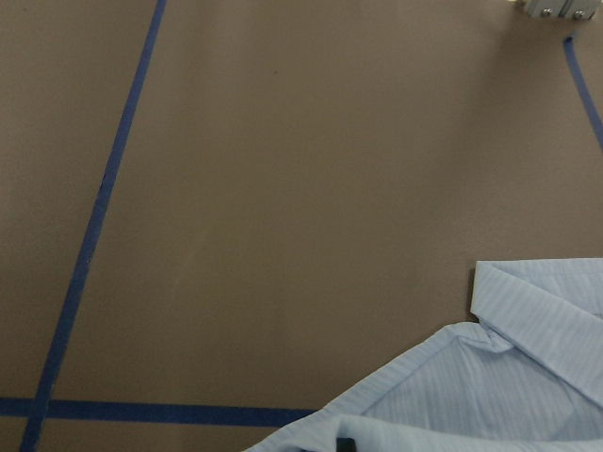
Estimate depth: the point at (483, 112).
Roughly 37.8 cm.

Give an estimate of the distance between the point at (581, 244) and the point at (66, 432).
Roughly 36.0 cm.

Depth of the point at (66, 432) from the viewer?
Roughly 24.9 cm.

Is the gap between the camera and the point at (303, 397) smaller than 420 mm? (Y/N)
Y.

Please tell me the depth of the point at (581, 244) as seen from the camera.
Roughly 31.7 cm.

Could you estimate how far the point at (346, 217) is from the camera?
Roughly 32.3 cm.

